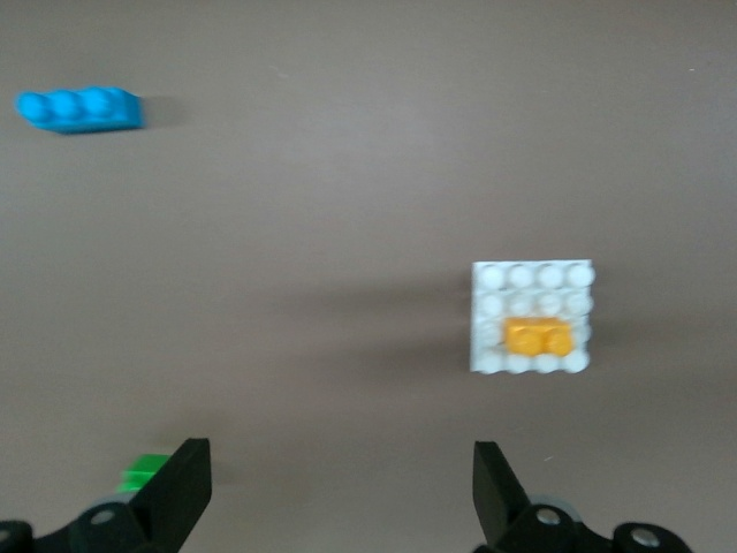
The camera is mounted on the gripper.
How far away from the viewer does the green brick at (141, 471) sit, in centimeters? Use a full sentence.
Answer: Looking through the camera, the green brick at (141, 471) is about 51.5 centimeters away.
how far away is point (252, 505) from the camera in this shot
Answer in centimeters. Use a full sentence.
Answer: The range from the camera to point (252, 505) is 56.2 centimeters.
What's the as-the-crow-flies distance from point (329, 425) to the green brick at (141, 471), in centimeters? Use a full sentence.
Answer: distance from point (329, 425) to the green brick at (141, 471) is roughly 22.4 centimeters
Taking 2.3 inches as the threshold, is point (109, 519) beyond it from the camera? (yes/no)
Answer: Yes.
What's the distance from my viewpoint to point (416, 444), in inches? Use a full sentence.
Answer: From where the picture was taken, point (416, 444) is about 21.3 inches away.
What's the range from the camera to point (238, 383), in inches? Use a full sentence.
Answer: The z-distance from the camera to point (238, 383) is 21.0 inches.
